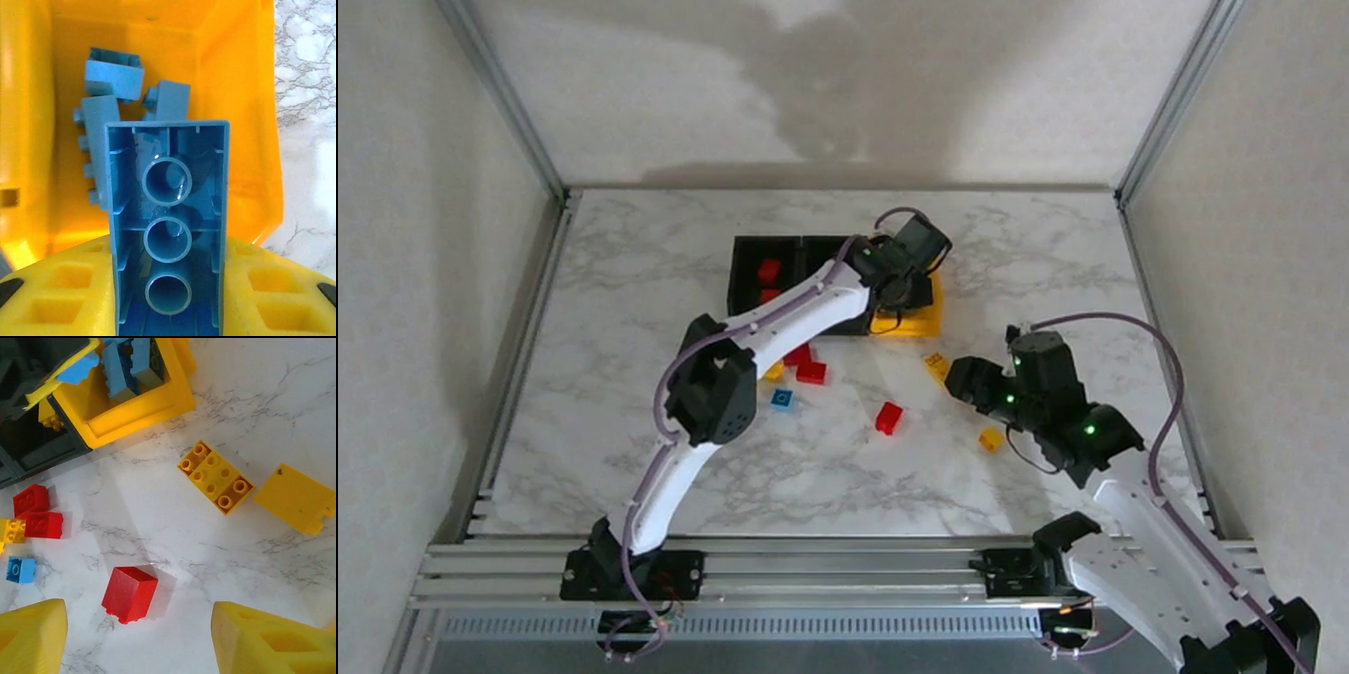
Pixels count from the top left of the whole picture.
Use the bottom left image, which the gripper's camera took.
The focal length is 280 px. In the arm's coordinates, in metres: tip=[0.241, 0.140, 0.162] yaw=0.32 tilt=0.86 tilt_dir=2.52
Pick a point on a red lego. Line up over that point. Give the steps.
Red lego: pixel (129, 593)
Going straight down, the gripper lands at: (249, 590)
Gap right in the image ≈ -0.091 m
Gap up in the image ≈ -0.004 m
Image right, in the arm's axes = (cos(yaw), sin(yaw)) = (cos(0.32), sin(0.32)) = (0.949, 0.315)
Image up, in the arm's axes = (-sin(yaw), cos(yaw)) = (-0.315, 0.949)
Move = gap right × image right + gap up × image up = -0.091 × (0.949, 0.315) + (-0.004) × (-0.315, 0.949) = (-0.085, -0.032) m
New position = tip + move = (0.241, 0.140) + (-0.085, -0.032) = (0.156, 0.108) m
Length of the move = √((-0.085)² + (-0.032)²) = 0.091 m
Already lined up (within 0.02 m)? 0.091 ≥ 0.02, so no
